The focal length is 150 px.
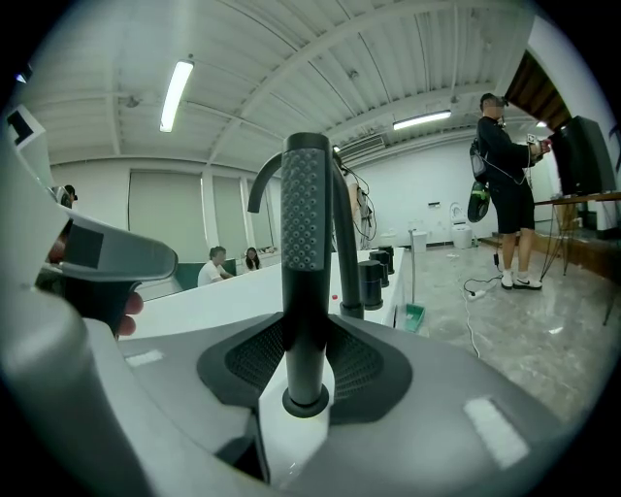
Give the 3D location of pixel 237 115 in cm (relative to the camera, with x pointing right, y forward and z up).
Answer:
(-110.3, 165.9, 196.5)

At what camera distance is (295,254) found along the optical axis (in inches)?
3.70

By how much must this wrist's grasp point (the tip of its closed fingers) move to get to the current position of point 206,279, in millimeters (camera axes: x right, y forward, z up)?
(-1336, 1541, -396)

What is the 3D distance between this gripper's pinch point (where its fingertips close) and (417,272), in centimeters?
229.9

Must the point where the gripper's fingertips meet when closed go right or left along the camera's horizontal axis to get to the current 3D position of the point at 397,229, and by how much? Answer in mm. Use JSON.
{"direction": "right", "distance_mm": 2206}

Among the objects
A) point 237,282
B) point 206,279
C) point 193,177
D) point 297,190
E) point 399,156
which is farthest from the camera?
point 399,156

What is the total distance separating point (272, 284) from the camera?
814 millimetres

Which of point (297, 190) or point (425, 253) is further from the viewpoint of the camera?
point (425, 253)

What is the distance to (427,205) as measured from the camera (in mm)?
2880

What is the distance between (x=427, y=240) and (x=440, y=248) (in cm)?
44.8

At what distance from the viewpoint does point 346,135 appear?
2.746 meters

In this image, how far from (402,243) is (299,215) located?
13.125ft

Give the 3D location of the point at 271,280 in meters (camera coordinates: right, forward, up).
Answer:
(-0.228, 0.838, -0.210)

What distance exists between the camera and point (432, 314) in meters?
0.892

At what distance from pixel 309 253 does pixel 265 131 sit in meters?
3.163

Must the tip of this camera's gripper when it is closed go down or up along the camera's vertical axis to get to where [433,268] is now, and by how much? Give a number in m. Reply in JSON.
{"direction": "down", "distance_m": 0.297}

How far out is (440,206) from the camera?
2.710 meters

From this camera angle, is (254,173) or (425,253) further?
(254,173)

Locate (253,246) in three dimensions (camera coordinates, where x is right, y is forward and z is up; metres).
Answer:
(-1.396, 3.515, -0.041)

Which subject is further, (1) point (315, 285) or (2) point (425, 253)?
(2) point (425, 253)

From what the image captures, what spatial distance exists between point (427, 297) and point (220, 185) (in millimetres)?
4130

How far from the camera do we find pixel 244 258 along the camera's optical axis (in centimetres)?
321.5

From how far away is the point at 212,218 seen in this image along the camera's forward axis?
2.819 meters

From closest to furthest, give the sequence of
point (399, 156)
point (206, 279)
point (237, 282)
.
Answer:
point (237, 282) → point (206, 279) → point (399, 156)

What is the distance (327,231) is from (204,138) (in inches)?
130.20

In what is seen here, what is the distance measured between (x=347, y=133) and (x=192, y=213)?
370.4 cm

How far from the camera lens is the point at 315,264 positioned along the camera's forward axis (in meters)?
0.094
